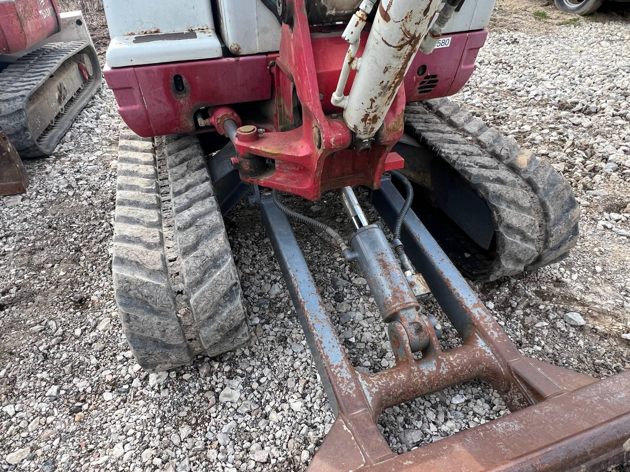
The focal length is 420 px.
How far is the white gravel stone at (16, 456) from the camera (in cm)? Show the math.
Edges: (6, 460), (30, 450)
Actual span: about 12.3 cm
Span in the image = sqrt((30 - 6)^2 + (460 - 450)^2) = 26 px
Distance from the camera = focal length * actual span / span in the image = 420 * 12.3 / 26 = 198.7 cm
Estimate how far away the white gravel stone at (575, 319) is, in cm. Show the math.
Edges: (563, 319), (585, 321)
Actual span: about 13.1 cm
Span in the image = sqrt((585 - 563)^2 + (321 - 319)^2) = 22 px
Distance from the camera = focal length * actual span / span in the image = 420 * 13.1 / 22 = 250.1 cm
